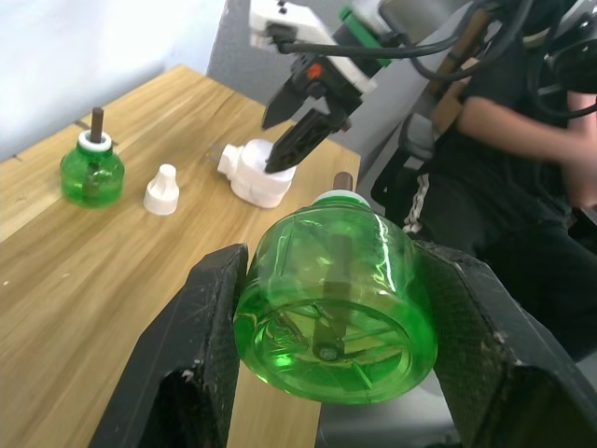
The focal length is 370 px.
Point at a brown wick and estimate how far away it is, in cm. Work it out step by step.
Pixel: (98, 112)
Edge pixels: (95, 142), (98, 107)
Size in the image = √((98 − 95)² + (142 − 107)²) = 35 px
Actual size ≈ 2.4 cm
Distance = focal length × actual size / size in the image = 370 × 2.4 / 35 = 25.4 cm
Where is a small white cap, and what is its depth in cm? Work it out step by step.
Pixel: (162, 191)
Edge pixels: (158, 214), (168, 164)
Size in the image = √((168 − 158)² + (214 − 164)²) = 51 px
Actual size ≈ 4.2 cm
Distance = focal length × actual size / size in the image = 370 × 4.2 / 51 = 30.5 cm
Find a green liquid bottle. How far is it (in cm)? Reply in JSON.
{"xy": [334, 327], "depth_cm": 7.7}
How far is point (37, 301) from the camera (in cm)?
22.0
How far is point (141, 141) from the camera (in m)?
0.354
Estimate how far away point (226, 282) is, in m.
0.077
